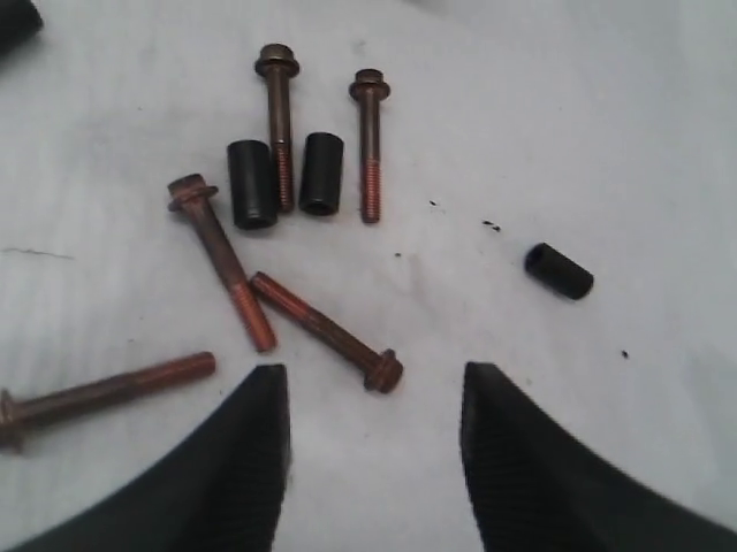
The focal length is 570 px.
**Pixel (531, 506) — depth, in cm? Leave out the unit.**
7.7

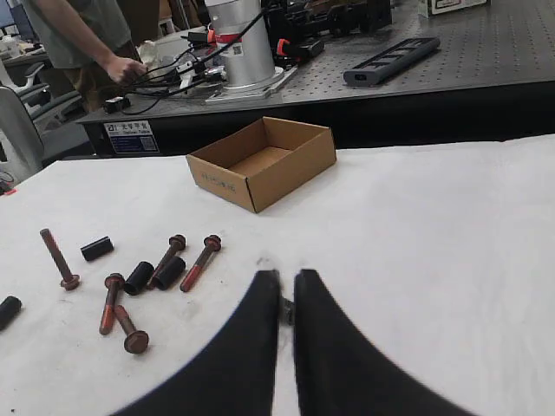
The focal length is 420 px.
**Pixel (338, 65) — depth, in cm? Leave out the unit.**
88.8

